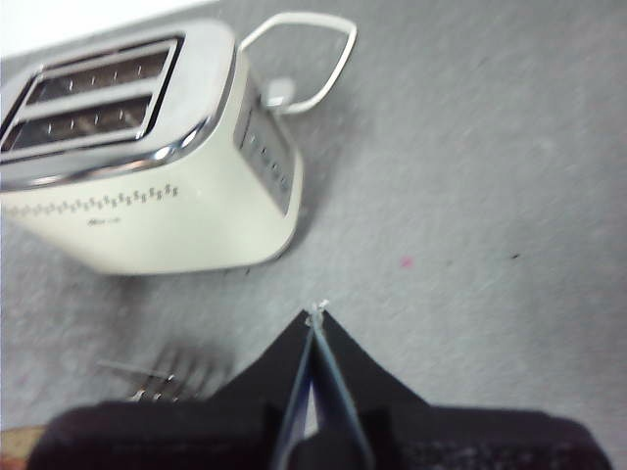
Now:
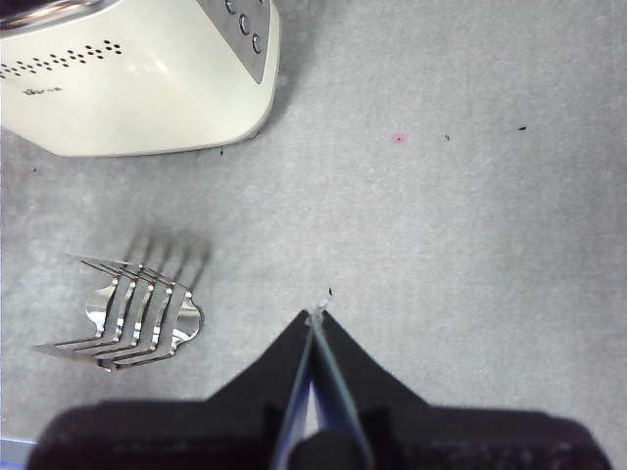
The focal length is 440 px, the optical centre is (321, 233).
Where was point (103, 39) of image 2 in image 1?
[165, 183]
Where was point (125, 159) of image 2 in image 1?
[160, 276]
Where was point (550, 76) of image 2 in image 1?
[534, 213]
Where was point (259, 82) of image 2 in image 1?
[285, 214]
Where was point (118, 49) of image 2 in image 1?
[176, 190]
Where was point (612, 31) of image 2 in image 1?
[585, 176]
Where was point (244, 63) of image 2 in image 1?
[273, 198]
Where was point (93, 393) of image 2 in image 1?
out of view
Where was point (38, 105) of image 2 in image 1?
[96, 232]
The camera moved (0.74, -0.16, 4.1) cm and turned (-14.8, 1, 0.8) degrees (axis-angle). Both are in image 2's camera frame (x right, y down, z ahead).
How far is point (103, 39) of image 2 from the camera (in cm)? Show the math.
Same point in image 1: (165, 183)
Lens distortion: small
With the camera's turn undone = (165, 183) rotated by (14.8, -1, -0.8) degrees = (144, 63)
Disparity in x = 144 - 103 = 41 px
Pixels from centre = 144 - 321 = -177 px
Depth = (focal length * move right - pixels from centre * move ahead) / disparity = (440 * 0.74 - (-177) * 4.1) / 41 = (325.6 - (-725.7)) / 41 = 1051.3 / 41 = 25.6 cm
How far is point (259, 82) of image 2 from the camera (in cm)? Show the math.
Same point in image 1: (285, 214)
Lens distortion: small
With the camera's turn undone = (285, 214) rotated by (14.8, -1, -0.8) degrees = (274, 97)
Disparity in x = 274 - 259 = 15 px
Pixels from centre = 274 - 321 = -47 px
Depth = (focal length * move right - pixels from centre * move ahead) / disparity = (440 * 0.74 - (-47) * 4.1) / 15 = (325.6 - (-192.7)) / 15 = 518.3 / 15 = 34.6 cm
